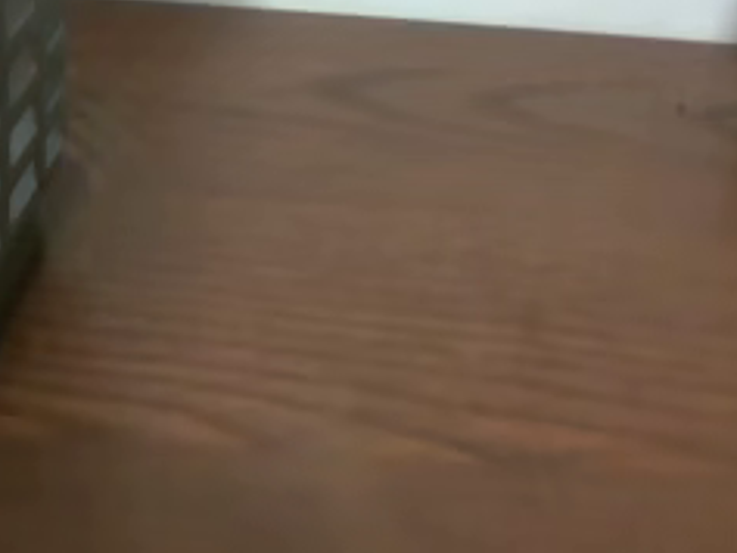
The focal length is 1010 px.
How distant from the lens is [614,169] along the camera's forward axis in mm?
468

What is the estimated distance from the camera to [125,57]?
534 mm

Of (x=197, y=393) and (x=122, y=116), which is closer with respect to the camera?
(x=197, y=393)

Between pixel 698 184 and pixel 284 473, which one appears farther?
pixel 698 184

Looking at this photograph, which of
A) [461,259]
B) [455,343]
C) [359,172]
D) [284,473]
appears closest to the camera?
[284,473]

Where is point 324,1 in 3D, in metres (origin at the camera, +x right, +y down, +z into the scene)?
(-0.026, -0.165, 0.593)

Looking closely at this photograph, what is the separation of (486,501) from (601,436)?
0.05 meters

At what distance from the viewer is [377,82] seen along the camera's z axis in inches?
20.71

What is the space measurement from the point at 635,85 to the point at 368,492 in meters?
0.32

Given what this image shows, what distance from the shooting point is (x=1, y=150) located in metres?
0.32

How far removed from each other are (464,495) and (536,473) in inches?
0.98

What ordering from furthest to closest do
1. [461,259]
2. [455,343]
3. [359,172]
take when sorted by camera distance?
[359,172] → [461,259] → [455,343]

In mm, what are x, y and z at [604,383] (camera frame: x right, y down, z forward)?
(83, 37, 354)

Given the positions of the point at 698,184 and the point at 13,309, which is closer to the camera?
the point at 13,309

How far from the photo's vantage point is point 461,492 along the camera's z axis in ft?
1.03

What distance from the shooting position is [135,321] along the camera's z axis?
1.209 feet

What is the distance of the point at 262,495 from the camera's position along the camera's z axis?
1.017ft

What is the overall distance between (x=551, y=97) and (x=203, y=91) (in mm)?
180

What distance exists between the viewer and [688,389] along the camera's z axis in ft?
1.16

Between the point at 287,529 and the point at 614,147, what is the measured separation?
26.9cm

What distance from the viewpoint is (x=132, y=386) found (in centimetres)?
34.3

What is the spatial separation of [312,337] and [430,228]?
0.276 ft

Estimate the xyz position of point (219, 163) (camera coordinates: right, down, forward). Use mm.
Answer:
(-67, -52, 456)
